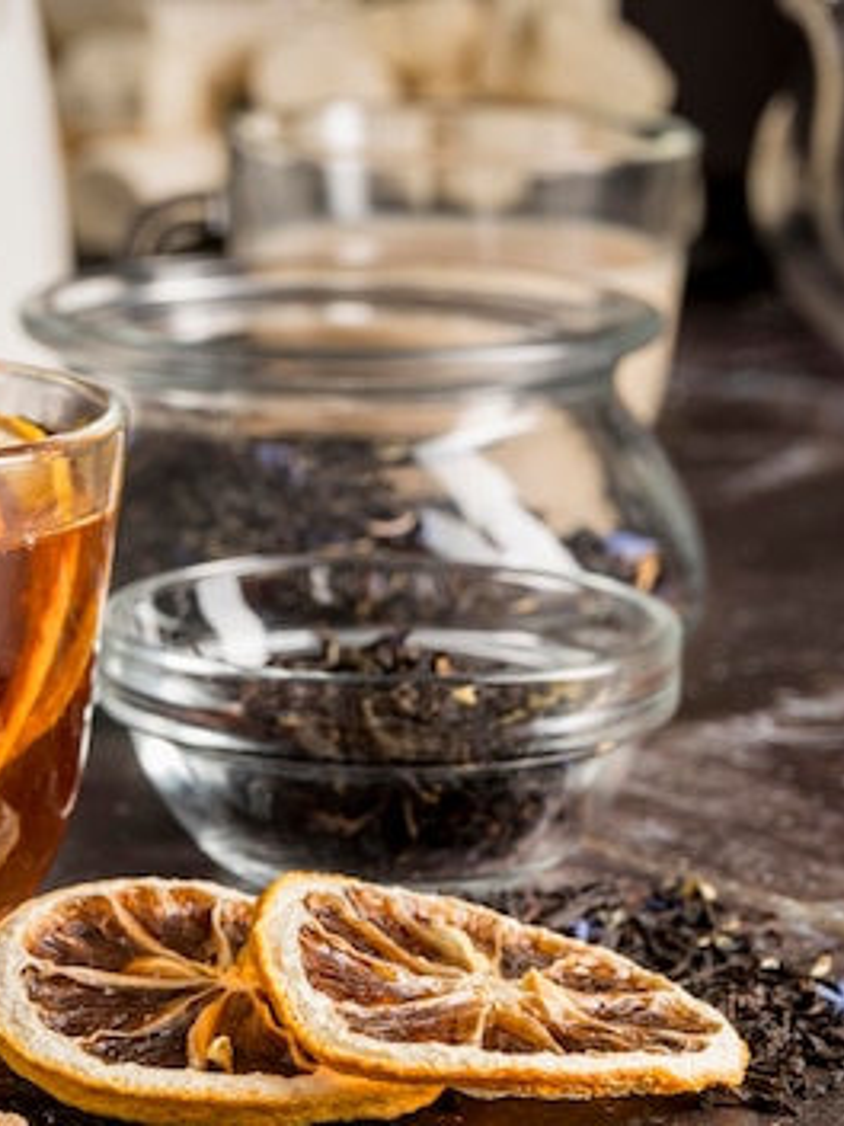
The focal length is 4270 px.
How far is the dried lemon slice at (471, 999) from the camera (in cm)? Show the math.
Edges: (255, 961), (750, 1058)
True span ≈ 5.4 cm
Apparent span = √((750 − 255)² + (1058 − 961)²) = 504 px
Depth = focal length × true span ÷ apparent span = 4270 × 5.4 ÷ 504 = 45.8 cm
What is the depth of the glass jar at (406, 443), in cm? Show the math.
Edges: (34, 294), (651, 341)
True span ≈ 8.8 cm
Apparent span = √((651 − 34)² + (341 − 294)²) = 619 px
Depth = focal length × true span ÷ apparent span = 4270 × 8.8 ÷ 619 = 60.7 cm
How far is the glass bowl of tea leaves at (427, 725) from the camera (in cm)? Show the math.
Edges: (98, 678), (680, 700)
True span ≈ 7.1 cm
Apparent span = √((680 − 98)² + (700 − 678)²) = 582 px
Depth = focal length × true span ÷ apparent span = 4270 × 7.1 ÷ 582 = 52.1 cm
